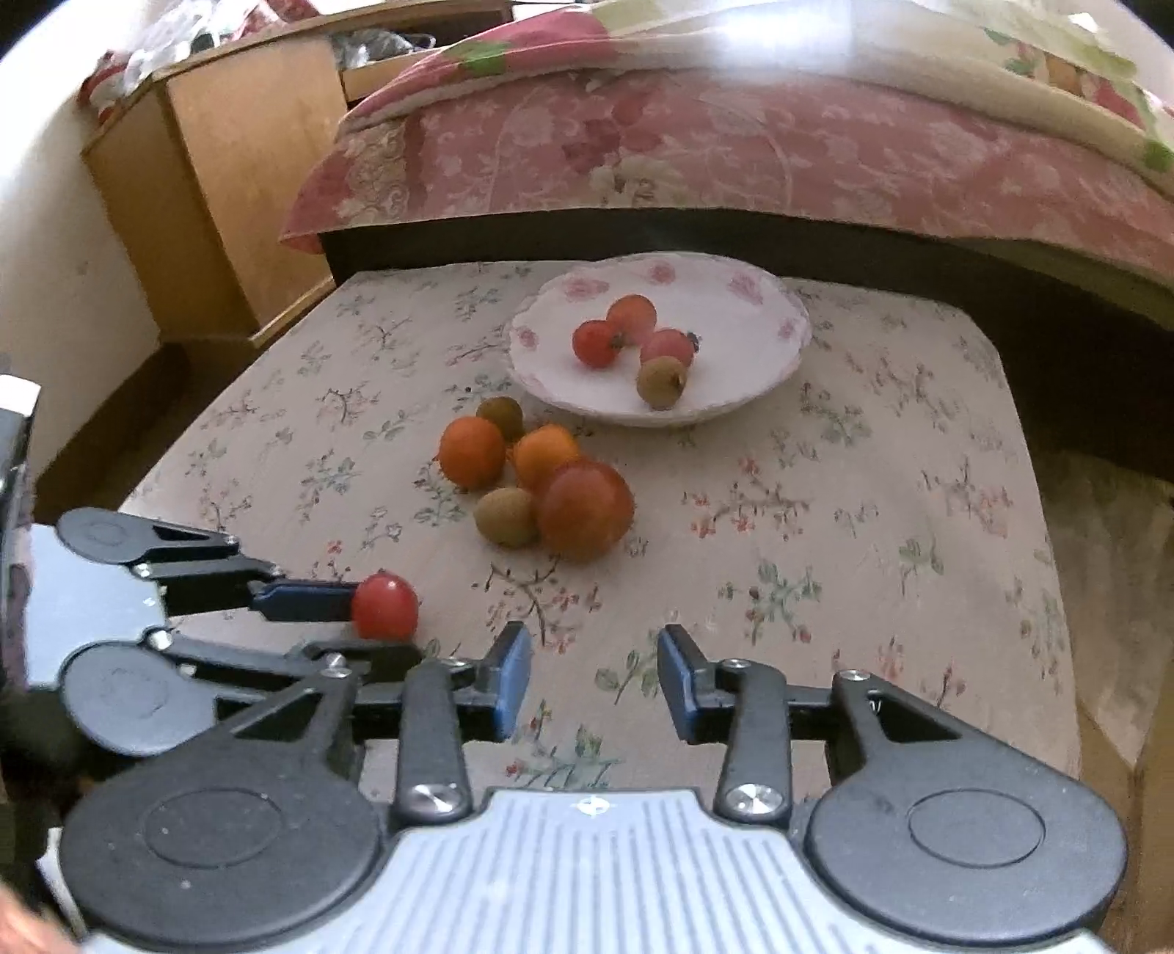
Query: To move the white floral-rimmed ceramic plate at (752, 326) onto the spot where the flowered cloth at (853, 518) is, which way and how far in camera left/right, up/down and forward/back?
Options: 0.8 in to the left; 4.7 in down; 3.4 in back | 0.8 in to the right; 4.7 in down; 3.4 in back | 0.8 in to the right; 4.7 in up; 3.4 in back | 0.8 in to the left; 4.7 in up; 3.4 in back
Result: 0.8 in to the right; 4.7 in down; 3.4 in back
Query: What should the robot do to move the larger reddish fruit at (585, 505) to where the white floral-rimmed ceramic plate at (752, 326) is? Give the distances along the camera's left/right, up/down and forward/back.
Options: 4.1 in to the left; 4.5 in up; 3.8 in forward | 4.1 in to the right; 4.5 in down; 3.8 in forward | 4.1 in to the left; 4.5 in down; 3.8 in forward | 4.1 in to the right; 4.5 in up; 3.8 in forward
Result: 4.1 in to the right; 4.5 in up; 3.8 in forward
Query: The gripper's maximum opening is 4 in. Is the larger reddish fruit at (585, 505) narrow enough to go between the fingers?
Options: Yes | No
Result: Yes
